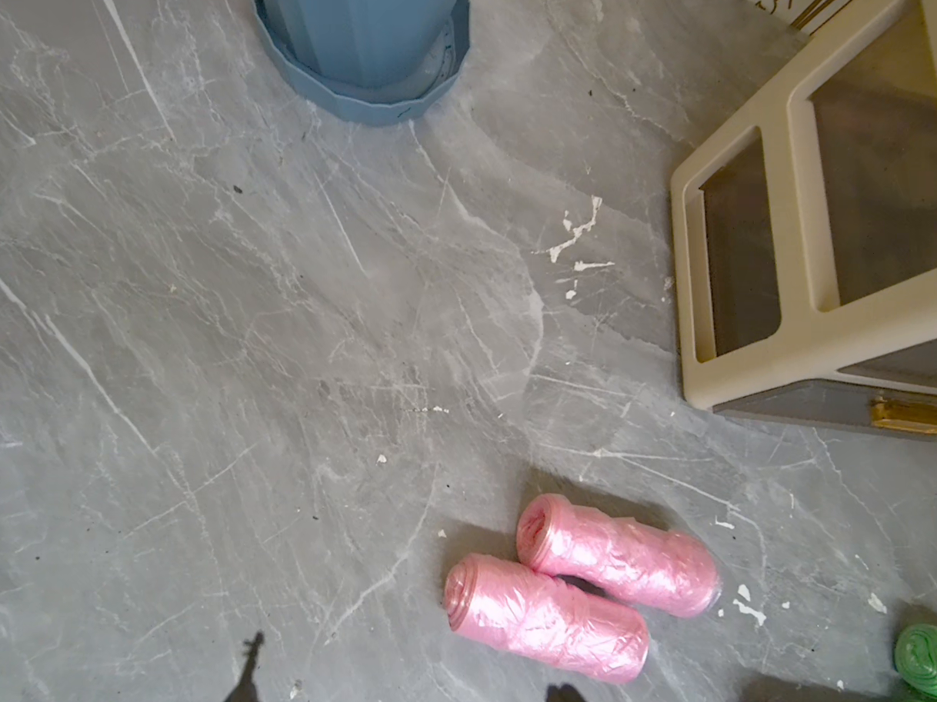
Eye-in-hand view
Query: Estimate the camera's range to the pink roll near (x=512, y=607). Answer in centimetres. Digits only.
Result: 24.6
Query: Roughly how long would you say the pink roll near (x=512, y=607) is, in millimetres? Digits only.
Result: 104
